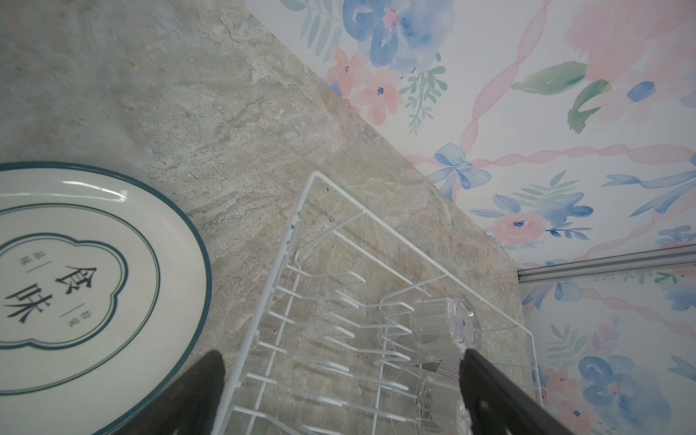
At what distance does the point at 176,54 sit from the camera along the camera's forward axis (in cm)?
28.1

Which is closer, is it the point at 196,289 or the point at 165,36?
the point at 196,289

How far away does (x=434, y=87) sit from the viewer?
1.350ft

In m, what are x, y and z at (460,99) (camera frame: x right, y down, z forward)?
(0.204, -0.199, 0.419)

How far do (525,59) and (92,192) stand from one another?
20.89 inches

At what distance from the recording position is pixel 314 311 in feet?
0.98

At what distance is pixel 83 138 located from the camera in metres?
0.21

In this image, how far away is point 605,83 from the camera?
359 mm

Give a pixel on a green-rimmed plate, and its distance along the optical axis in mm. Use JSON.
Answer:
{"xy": [94, 282], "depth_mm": 183}

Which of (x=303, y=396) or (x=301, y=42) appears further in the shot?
(x=301, y=42)

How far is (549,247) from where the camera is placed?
2.243 ft

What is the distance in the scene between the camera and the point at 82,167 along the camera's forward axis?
0.18 meters

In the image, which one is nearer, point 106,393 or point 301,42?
point 106,393

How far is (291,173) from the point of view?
335mm

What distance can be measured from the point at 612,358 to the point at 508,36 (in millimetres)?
740

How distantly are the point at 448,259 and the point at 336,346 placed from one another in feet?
1.09

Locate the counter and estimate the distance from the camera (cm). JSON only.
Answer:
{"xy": [150, 94], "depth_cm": 25.3}

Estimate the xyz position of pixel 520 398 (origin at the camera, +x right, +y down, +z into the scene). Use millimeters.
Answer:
(50, 46, 68)

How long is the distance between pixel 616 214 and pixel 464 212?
308 mm
